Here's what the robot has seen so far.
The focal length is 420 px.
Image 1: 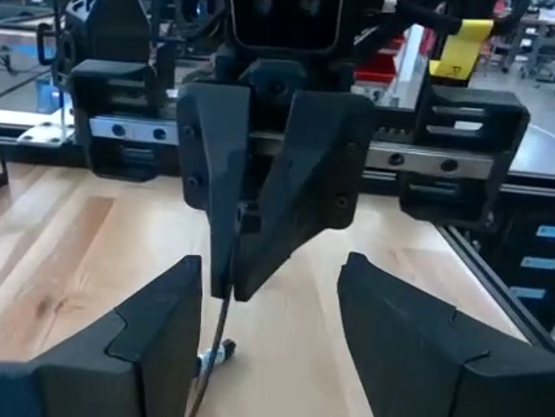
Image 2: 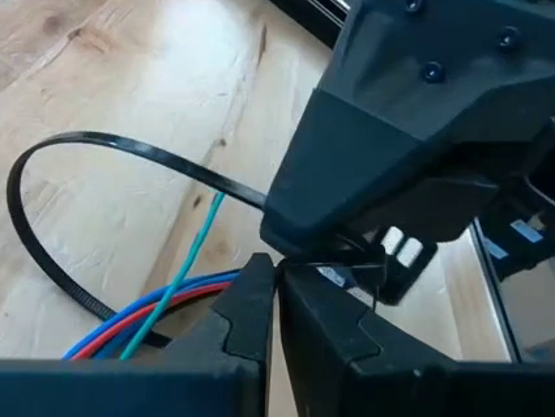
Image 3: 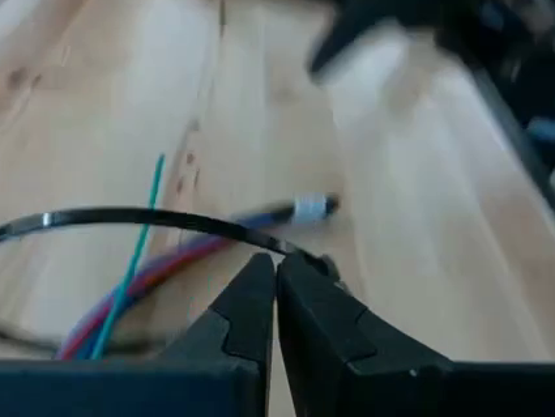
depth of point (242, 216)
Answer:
Depth: 19.9cm.
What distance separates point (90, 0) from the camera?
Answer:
The camera is 28.2cm from point (90, 0).
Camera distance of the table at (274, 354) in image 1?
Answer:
25.7cm.
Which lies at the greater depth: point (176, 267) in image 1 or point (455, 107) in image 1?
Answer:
Point (455, 107) in image 1, it's more distant.
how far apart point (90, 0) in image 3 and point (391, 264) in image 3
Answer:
I get 26.4cm.
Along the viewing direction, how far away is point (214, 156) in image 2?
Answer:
I'd say 21.1cm.
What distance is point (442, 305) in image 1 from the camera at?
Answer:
It's about 8.0cm away.
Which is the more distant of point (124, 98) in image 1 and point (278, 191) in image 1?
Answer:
Point (124, 98) in image 1 is further.
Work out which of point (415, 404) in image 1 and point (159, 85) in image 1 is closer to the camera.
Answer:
Point (415, 404) in image 1 is closer to the camera.
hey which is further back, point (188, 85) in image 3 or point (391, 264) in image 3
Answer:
That would be point (188, 85) in image 3.
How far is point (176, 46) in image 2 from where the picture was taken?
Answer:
Roughly 24.6cm from the viewpoint.
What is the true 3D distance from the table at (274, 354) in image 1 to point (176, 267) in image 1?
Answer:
That's roughly 18.0cm.
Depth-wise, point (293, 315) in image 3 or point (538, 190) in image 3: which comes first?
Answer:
Point (293, 315) in image 3, it seems.
